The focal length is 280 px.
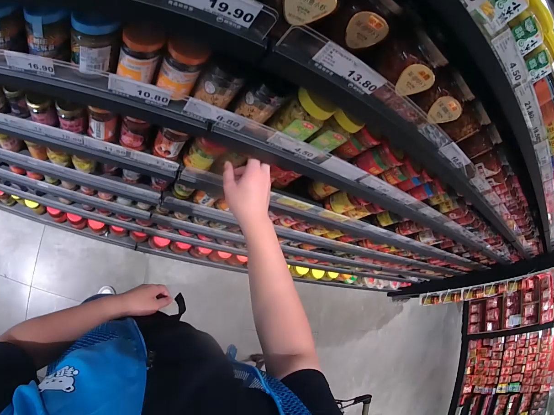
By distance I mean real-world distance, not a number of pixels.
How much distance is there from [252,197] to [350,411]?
2.828ft

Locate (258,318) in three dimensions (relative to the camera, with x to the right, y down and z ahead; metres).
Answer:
(-0.025, 0.183, 0.434)

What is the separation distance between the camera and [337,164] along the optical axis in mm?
487

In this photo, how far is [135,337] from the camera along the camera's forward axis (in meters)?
0.328

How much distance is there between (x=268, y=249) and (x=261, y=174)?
0.412 ft

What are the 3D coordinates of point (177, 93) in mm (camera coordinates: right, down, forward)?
(-128, -153, 334)

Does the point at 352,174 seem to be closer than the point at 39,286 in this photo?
Yes

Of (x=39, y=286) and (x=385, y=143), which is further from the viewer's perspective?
(x=39, y=286)

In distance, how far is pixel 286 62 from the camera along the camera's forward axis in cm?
26.4

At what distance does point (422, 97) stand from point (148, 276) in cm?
143.8

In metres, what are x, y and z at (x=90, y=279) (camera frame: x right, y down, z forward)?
(-0.906, 0.373, 1.136)

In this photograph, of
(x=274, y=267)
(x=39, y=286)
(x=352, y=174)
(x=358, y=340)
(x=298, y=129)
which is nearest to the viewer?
(x=298, y=129)

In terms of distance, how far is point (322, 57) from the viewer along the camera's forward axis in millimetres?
269

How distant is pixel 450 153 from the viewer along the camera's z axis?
0.410 meters

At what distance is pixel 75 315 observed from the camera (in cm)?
33.9

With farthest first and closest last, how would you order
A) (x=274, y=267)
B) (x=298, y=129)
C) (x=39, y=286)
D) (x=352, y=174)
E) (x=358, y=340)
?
(x=358, y=340) → (x=39, y=286) → (x=352, y=174) → (x=274, y=267) → (x=298, y=129)

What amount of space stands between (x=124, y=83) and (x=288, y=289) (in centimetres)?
39.9

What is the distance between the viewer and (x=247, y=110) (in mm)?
379

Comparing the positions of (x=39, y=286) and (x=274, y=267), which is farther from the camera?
(x=39, y=286)

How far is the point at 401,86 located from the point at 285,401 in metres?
0.405

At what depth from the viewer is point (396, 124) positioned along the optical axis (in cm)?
36.2

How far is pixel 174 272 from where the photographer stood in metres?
1.395

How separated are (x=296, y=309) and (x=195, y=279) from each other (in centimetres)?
111.7
